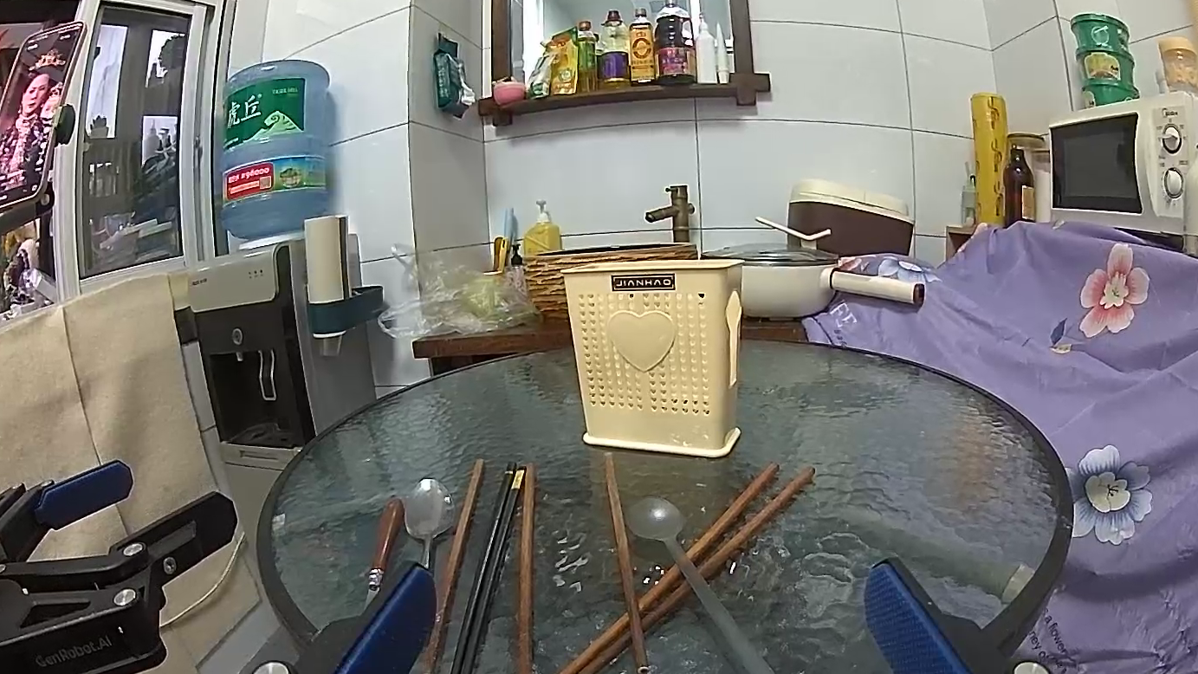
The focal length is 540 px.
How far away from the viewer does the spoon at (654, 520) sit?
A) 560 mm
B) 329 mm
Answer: B)
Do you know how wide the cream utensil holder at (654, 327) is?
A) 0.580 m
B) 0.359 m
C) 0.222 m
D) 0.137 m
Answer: D)
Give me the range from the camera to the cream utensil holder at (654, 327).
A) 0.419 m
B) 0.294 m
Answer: A)
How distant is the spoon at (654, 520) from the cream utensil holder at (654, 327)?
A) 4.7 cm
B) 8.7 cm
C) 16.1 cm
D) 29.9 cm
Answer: C)
